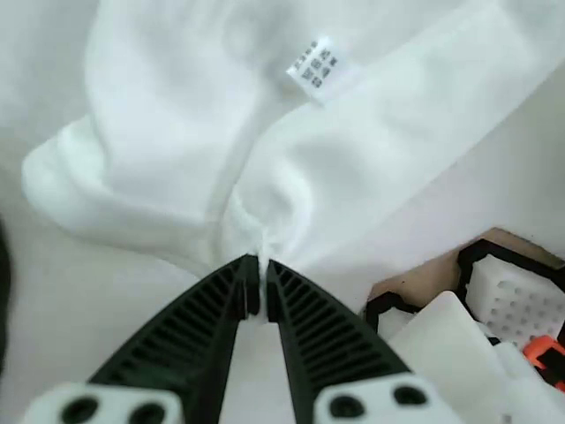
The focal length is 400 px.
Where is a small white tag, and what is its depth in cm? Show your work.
Position in the image: (322, 71)
Edges: (303, 52), (341, 90)
Apparent size = sqrt((341 - 303)**2 + (90 - 52)**2) = 54 px
Physical size ~ 2.0 cm
Depth = focal length * physical size / apparent size = 400 * 2.0 / 54 = 14.8 cm
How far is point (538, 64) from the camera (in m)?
0.15
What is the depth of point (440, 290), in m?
0.22
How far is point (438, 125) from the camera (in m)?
0.16
